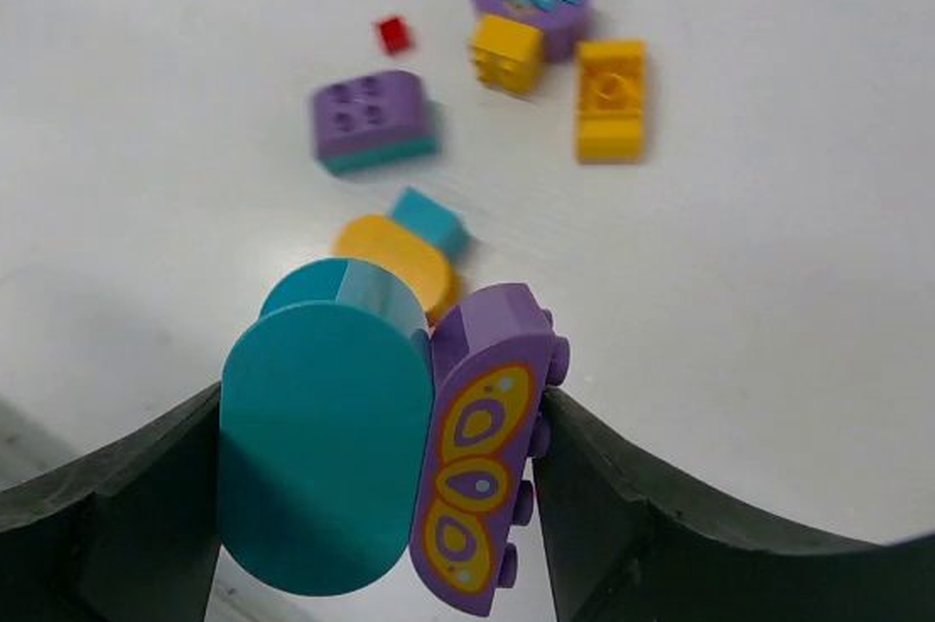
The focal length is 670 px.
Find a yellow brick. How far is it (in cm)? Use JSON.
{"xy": [508, 48], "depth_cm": 32.7}
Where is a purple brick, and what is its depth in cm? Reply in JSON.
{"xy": [370, 112], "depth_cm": 33.2}
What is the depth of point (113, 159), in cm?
41.3
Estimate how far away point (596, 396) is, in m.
0.32
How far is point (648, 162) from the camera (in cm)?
33.1
